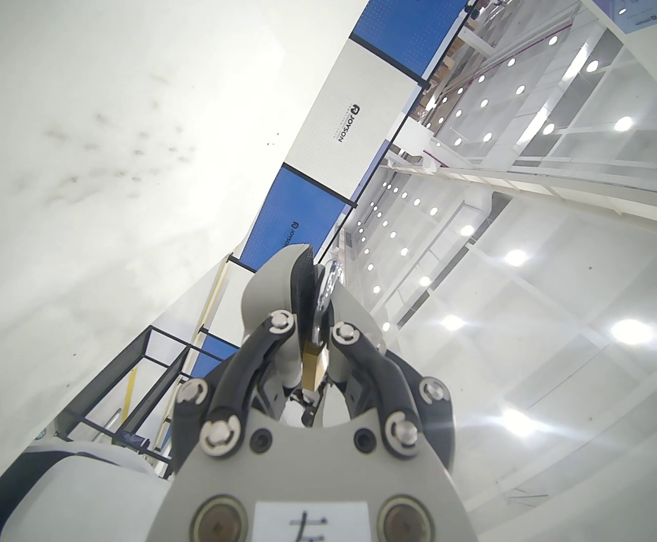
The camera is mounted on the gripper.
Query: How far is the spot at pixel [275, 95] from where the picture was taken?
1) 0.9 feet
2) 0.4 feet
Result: 1
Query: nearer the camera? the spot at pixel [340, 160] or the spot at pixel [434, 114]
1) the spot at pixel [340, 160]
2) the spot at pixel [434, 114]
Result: 1
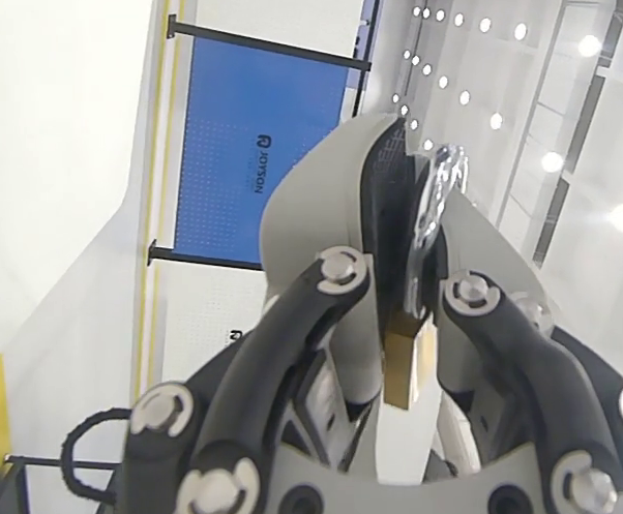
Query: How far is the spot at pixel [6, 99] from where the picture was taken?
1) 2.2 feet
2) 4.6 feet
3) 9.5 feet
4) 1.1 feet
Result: 4
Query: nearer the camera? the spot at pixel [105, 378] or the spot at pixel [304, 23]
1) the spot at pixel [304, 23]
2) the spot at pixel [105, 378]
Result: 1
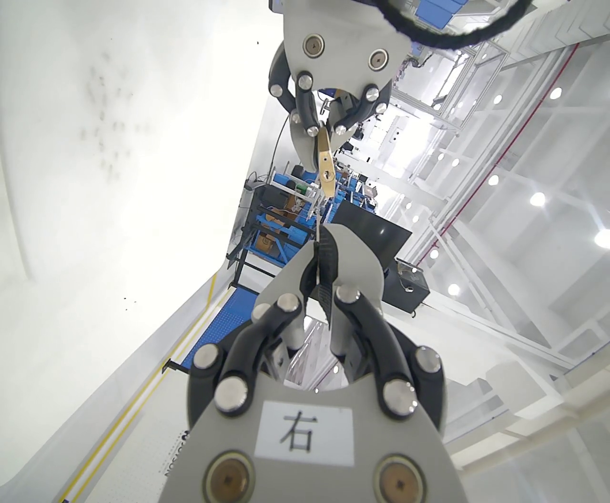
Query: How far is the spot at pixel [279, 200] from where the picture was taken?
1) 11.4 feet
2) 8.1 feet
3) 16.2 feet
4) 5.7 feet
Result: 2
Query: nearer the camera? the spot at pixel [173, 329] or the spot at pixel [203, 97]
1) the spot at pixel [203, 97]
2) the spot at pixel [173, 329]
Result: 1
